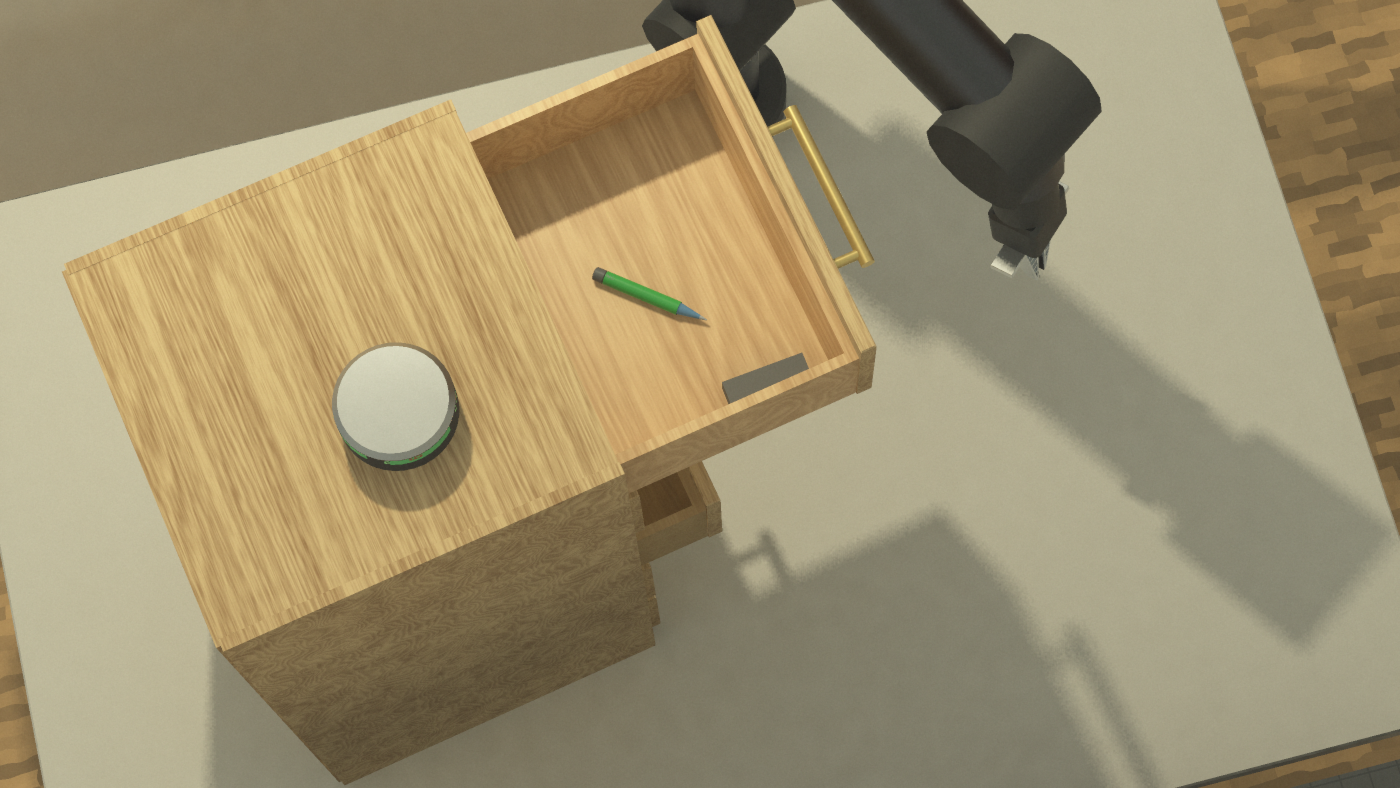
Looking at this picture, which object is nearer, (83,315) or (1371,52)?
(83,315)

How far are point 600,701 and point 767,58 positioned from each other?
61.9 cm

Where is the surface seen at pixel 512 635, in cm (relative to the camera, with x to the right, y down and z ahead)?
(-14.9, 19.2, 222.4)

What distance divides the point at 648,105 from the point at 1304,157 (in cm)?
157.4

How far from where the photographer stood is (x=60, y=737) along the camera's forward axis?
2.477 m

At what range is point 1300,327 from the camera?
8.406 ft

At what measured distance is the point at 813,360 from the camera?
6.805 ft

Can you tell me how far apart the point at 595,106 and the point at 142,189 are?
27.62 inches

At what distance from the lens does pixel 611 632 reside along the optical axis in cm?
236.6

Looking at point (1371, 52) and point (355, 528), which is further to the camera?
point (1371, 52)

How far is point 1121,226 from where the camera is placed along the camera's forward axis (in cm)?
259.5

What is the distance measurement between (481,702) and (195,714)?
0.274m

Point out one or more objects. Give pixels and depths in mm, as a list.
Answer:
- pen (643, 293): 2081 mm

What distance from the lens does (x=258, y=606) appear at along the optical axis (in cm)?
191.6

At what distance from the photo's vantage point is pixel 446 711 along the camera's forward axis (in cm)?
236.8

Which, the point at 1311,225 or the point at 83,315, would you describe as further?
the point at 1311,225

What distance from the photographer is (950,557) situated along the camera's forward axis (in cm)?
250.7

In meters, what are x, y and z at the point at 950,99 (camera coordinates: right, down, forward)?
(0.190, -0.223, 2.125)
